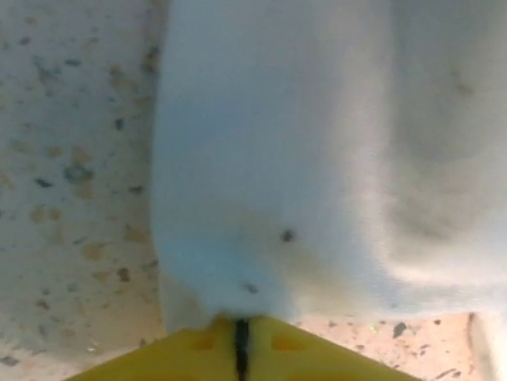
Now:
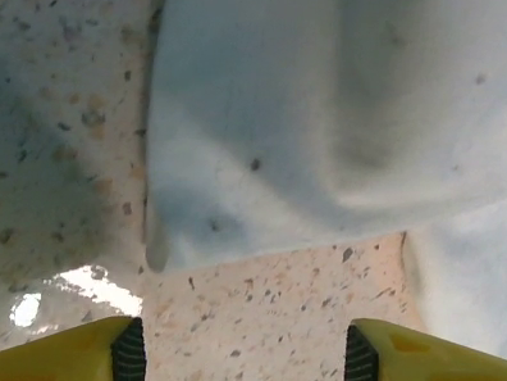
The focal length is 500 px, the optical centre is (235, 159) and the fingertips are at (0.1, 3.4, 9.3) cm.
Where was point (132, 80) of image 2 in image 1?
[125, 129]
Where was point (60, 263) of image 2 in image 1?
[47, 333]
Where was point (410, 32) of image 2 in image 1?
[480, 79]
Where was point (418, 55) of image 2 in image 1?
[491, 108]
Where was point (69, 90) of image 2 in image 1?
[48, 141]
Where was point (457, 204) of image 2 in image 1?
out of view
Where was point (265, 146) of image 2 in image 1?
[298, 214]
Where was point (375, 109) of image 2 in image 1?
[436, 170]
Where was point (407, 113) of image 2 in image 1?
[477, 179]
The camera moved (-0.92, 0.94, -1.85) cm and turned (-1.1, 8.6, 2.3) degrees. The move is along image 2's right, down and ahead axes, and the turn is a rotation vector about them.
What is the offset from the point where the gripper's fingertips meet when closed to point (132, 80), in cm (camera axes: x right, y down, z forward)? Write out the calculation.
Same point in image 1: (125, 129)
Lens distortion: small
Without the rotation = (125, 129) rotated by (1.1, -8.6, -2.3) degrees = (41, 124)
Parallax in x = 41 - 132 = -91 px
Pixels from centre = 41 - 235 = -194 px
Depth = (focal length × move right - pixels from centre × move ahead) / parallax = (500 × (-0.92) - (-194) × (-1.85)) / (-91) = (-460 - 358.9) / (-91) = -818.9 / (-91) = 9.0 cm
Right of the camera = (x - centre x) × depth / focal length = (132 - 235) × 9.0 / 500 = -1.9 cm
Down from the camera = (y - centre y) × depth / focal length = (80 - 159) × 9.0 / 500 = -1.4 cm
From the fingertips = (right, down, depth) - fingertips = (-1.9, -1.4, 9.0) - (0.1, 3.4, 9.3) = (-2.0, -4.8, -0.3) cm
Is that point where the fingertips would close? no
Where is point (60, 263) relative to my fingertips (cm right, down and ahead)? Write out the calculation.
Same point in image 1: (47, 333)
Lens distortion: small
Without the rotation = (47, 333) rotated by (1.1, -8.6, -2.3) degrees = (-35, 344)
Parallax in x = -35 - 60 = -95 px
Pixels from centre = -35 - 235 = -270 px
Depth = (focal length × move right - pixels from centre × move ahead) / parallax = (500 × (-0.92) - (-270) × (-1.85)) / (-95) = (-460 - 499.5) / (-95) = -959.5 / (-95) = 10.1 cm
Right of the camera = (x - centre x) × depth / focal length = (60 - 235) × 10.1 / 500 = -3.5 cm
Down from the camera = (y - centre y) × depth / focal length = (263 - 159) × 10.1 / 500 = 2.1 cm
From the fingertips = (right, down, depth) - fingertips = (-3.5, 2.1, 10.1) - (0.1, 3.4, 9.3) = (-3.6, -1.3, 0.8) cm
Is that point where the fingertips would close? maybe
